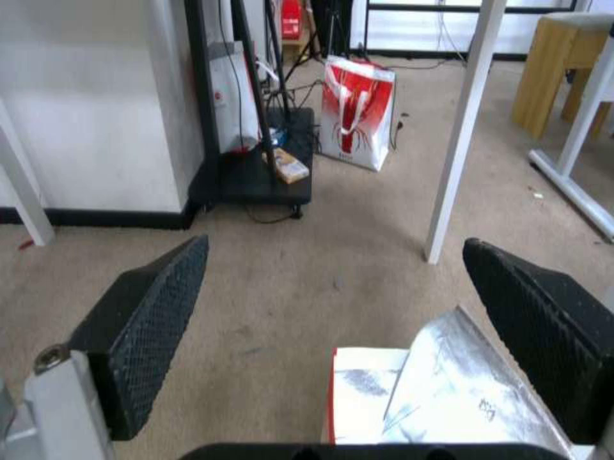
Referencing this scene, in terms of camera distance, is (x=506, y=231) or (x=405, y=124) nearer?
(x=506, y=231)

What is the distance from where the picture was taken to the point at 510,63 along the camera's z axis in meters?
2.70

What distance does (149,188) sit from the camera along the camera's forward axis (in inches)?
37.92

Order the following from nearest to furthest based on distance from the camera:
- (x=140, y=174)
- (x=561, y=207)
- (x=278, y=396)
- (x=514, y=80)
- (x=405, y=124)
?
(x=278, y=396) < (x=140, y=174) < (x=561, y=207) < (x=405, y=124) < (x=514, y=80)

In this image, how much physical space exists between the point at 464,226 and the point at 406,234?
0.727ft

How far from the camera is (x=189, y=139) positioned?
1.05 meters

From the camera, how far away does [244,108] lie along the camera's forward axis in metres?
1.09

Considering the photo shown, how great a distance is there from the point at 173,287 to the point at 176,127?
976 millimetres

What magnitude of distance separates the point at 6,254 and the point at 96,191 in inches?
11.33

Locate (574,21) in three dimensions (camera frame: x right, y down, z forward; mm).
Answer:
(1274, -760, 1474)

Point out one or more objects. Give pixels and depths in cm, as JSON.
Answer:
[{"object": "black cart", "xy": [256, 172], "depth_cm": 112.4}]

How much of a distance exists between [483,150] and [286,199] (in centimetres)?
106.4

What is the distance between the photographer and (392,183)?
1266 mm

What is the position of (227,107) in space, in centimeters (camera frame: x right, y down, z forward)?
(-27.9, -32.0, 106.1)

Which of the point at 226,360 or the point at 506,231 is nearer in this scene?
the point at 226,360

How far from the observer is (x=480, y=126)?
1.72 meters

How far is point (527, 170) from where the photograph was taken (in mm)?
1382

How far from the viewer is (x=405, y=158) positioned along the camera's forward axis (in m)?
1.42
